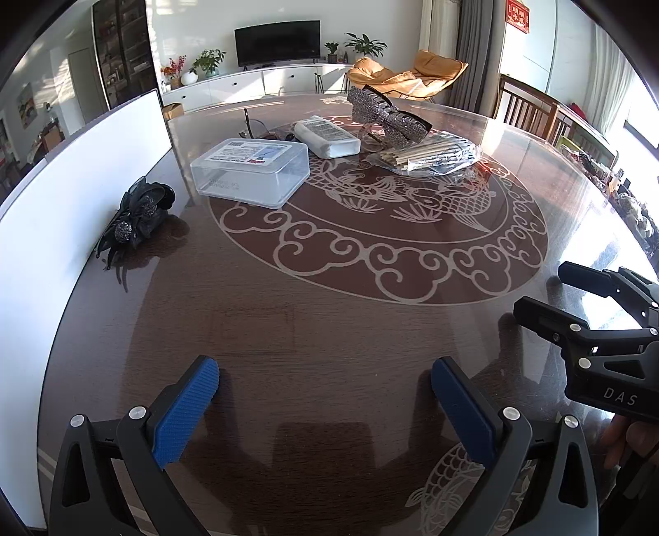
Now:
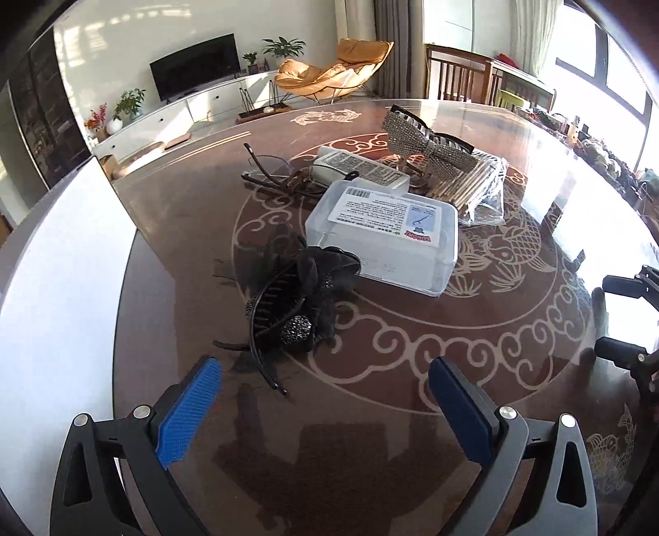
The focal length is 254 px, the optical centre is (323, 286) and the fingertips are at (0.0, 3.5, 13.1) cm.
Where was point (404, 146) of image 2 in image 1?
[362, 115]
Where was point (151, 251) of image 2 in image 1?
[180, 178]
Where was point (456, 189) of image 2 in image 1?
[404, 151]
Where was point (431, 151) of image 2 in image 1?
[383, 120]
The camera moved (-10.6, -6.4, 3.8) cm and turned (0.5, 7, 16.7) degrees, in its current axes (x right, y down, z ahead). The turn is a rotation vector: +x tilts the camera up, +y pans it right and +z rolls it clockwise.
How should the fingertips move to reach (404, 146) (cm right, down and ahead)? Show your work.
Same point in image 1: (362, 115)
Lens distortion: too large to triangulate
Estimated depth ≈ 17.8 cm
Right of the camera ≈ 6.6 cm
Down from the camera ≈ -11.5 cm
From the fingertips = (right, down, depth) − fingertips = (6.6, -11.5, 17.8) − (0.0, 3.5, 13.1) = (6.6, -15.0, 4.7) cm
Would the fingertips close on that exact spot? no
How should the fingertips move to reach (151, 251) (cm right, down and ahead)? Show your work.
Same point in image 1: (180, 178)
Lens distortion: too large to triangulate
Estimated depth ≈ 19.9 cm
Right of the camera ≈ -16.2 cm
Down from the camera ≈ -3.3 cm
From the fingertips = (right, down, depth) − fingertips = (-16.2, -3.3, 19.9) − (0.0, 3.5, 13.1) = (-16.2, -6.8, 6.8) cm
Would the fingertips close on that exact spot? no
